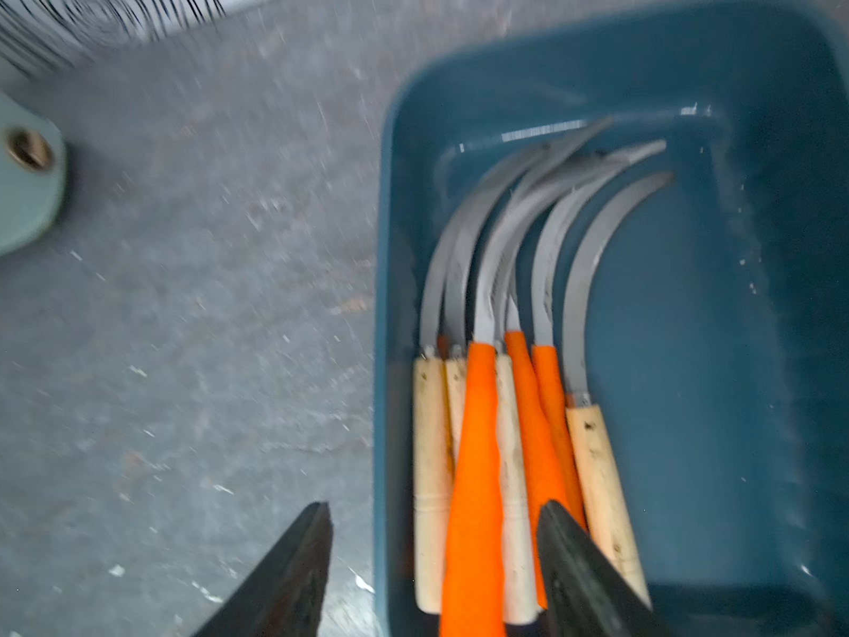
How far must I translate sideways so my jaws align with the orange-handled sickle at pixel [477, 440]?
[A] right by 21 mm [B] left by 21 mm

A

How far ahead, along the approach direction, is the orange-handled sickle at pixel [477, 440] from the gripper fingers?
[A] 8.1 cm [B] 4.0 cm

A

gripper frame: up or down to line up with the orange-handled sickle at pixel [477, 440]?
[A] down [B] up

A

